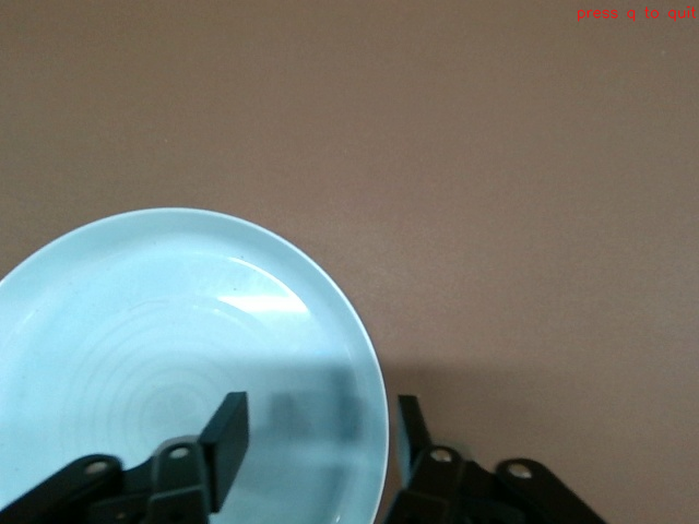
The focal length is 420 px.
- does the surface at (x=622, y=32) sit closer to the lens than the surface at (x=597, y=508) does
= Nope
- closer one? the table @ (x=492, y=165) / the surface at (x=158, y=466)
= surface at (x=158, y=466)
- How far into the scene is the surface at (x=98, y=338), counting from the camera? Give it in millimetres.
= 189
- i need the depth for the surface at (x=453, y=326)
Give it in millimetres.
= 197
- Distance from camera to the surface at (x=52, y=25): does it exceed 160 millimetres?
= Yep
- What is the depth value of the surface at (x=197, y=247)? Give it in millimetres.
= 194
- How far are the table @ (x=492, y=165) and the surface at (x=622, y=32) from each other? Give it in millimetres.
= 106
